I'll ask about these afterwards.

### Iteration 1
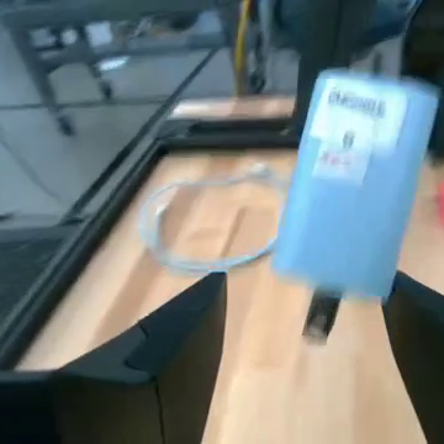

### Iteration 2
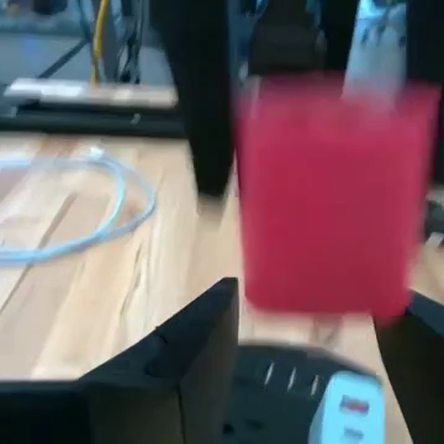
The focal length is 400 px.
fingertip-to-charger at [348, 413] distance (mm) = 108
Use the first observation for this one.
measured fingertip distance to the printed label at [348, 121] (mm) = 47
